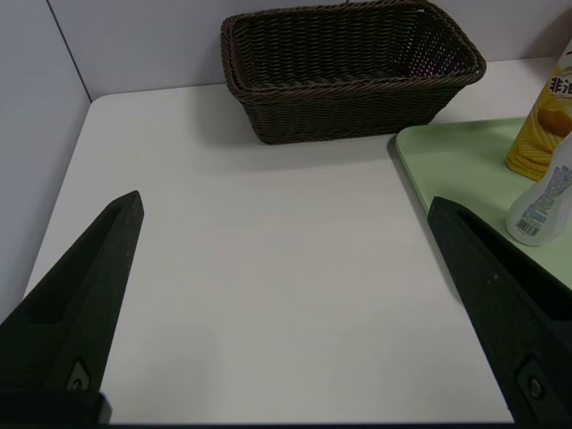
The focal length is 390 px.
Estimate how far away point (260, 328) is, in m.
0.35
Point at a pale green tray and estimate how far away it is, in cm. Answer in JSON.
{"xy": [451, 153], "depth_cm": 48.2}
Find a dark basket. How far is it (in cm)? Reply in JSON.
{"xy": [344, 71], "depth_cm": 59.3}
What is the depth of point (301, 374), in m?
0.32
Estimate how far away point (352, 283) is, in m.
0.38
